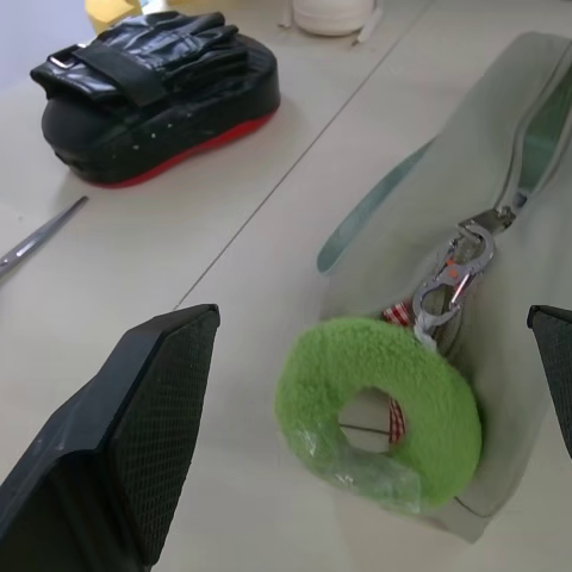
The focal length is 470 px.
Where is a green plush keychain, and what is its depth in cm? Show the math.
Location: (346, 356)
Opposite edges: (285, 368), (480, 454)
Apparent size = √((480 - 285)² + (454 - 368)²) = 213 px
True size ≈ 6.5 cm
Depth = focal length × true size / apparent size = 470 × 6.5 / 213 = 14.3 cm
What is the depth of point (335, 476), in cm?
14.7
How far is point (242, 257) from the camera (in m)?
0.36
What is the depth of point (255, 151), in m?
0.44
